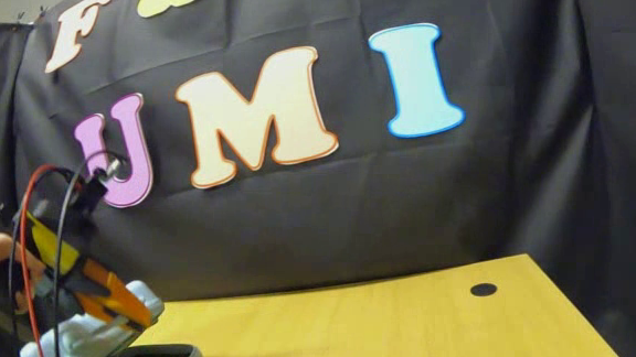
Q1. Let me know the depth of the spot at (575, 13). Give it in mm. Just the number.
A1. 677

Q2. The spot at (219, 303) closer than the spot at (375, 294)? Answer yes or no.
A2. No

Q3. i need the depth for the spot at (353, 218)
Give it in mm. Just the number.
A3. 809

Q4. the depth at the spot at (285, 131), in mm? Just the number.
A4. 827

